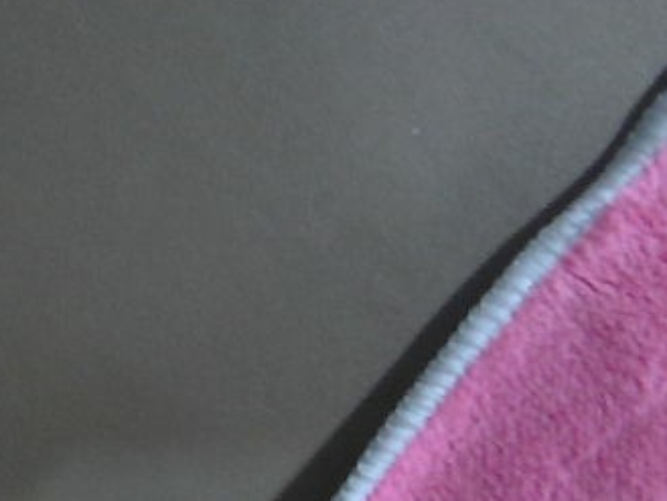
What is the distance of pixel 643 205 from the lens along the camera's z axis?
0.578 feet

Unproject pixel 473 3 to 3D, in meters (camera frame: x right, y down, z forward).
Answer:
(0.024, -0.044, 0.174)

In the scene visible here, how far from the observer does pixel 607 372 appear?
176mm

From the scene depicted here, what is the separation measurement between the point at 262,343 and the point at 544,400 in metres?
0.052

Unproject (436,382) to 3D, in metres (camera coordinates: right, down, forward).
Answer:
(0.018, 0.024, 0.170)

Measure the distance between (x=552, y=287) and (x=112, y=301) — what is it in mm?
78

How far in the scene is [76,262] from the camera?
0.537ft

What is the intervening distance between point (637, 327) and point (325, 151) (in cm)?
6.4

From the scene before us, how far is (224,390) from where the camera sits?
0.552 ft

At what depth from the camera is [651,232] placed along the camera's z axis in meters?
0.177

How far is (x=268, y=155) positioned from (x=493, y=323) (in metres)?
0.050

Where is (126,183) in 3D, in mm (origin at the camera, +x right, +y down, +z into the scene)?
(-36, -12, 165)

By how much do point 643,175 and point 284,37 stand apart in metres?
0.068

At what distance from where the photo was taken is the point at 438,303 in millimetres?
174

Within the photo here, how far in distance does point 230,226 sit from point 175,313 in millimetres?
18

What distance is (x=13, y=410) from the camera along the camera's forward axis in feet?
0.532

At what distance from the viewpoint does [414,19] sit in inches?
6.79

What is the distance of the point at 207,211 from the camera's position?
167 mm
